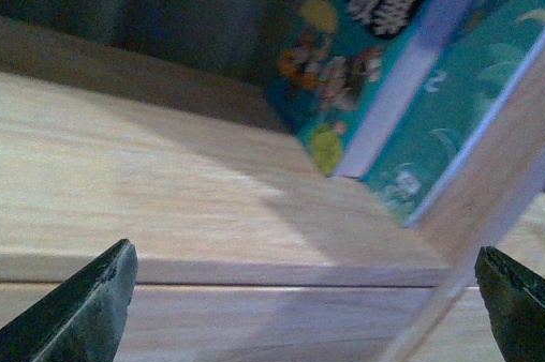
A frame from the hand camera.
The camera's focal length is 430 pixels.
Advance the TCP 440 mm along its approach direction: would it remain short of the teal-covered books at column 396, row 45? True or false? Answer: false
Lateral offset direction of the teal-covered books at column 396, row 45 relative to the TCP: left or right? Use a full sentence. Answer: The side of the gripper that the teal-covered books at column 396, row 45 is on is the right.
